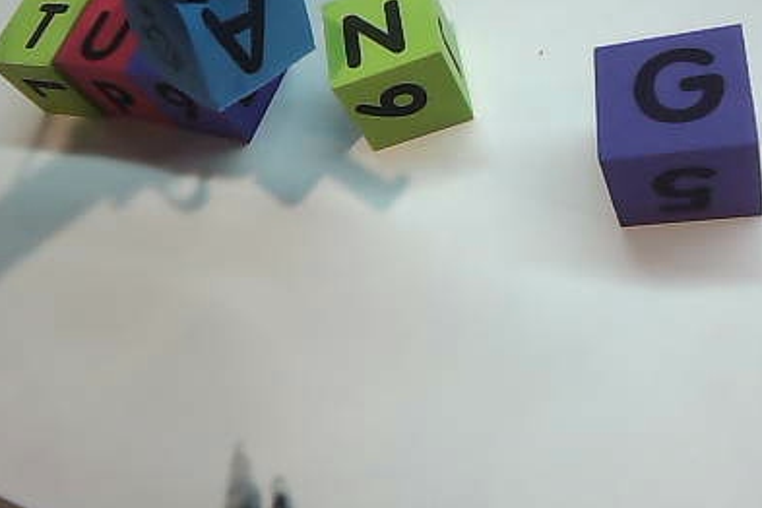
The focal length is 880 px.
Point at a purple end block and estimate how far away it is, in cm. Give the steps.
Pixel: (675, 115)
Opposite edges: (667, 38), (685, 219)
Size in pixels = √((685 − 667)² + (219 − 38)²) = 182 px
True size ≈ 6.7 cm
Distance = focal length × true size ÷ size in pixels = 880 × 6.7 ÷ 182 = 32.4 cm
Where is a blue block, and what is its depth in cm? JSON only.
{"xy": [220, 47], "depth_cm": 32.2}
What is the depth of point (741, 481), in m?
0.282
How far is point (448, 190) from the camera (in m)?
0.382
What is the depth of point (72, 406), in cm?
40.2
